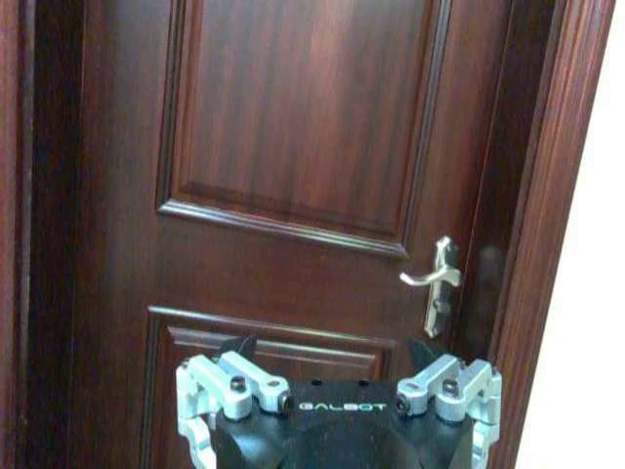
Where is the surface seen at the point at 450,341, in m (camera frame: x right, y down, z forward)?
(0.238, 0.138, 0.568)

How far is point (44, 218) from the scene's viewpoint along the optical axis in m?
0.403

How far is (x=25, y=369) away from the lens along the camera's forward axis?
0.405m

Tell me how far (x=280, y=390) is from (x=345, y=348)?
44.4 cm

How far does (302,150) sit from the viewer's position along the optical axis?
1.664 ft

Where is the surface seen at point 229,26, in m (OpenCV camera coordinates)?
(-0.130, -0.236, 0.471)

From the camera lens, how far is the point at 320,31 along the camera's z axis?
0.490m

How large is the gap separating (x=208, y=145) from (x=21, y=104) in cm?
21.1

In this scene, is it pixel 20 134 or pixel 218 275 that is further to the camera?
pixel 218 275

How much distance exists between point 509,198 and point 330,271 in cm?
29.1

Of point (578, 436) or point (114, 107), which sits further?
point (578, 436)

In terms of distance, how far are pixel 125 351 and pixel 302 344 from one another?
282 millimetres

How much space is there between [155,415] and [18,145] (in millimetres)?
348

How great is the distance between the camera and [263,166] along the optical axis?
502 mm

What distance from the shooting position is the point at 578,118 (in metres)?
0.448

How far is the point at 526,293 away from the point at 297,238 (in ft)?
1.156

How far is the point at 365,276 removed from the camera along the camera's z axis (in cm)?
54.3

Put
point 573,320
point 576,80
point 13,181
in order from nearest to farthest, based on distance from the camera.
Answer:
point 13,181 < point 576,80 < point 573,320

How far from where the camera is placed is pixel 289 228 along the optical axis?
518 mm

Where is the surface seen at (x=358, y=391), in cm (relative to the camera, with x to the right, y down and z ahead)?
(1.7, 4.8, 13.3)

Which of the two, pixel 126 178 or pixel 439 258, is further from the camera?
pixel 439 258

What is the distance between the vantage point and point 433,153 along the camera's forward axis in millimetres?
537

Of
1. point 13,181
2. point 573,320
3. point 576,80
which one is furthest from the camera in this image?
point 573,320
